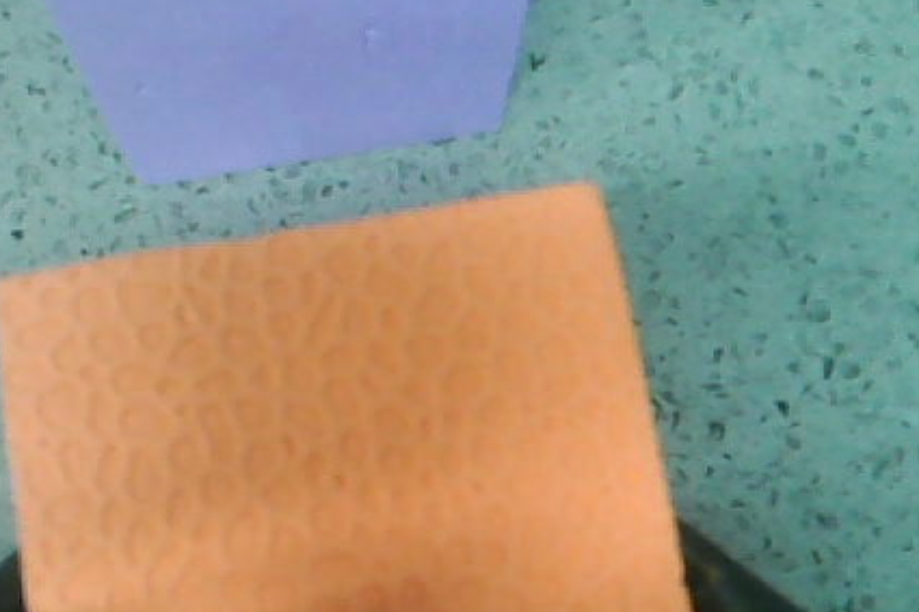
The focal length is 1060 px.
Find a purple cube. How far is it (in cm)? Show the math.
Location: (254, 18)
Opposite edges: (59, 27), (520, 27)
Size in pixels = 520 − 59 = 461 px
Real size ≈ 6.1 cm
Depth = focal length × real size / size in pixels = 1060 × 6.1 / 461 = 14.0 cm
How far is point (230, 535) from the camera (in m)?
0.09
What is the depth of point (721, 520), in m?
0.15
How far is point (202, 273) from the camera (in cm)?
9.8
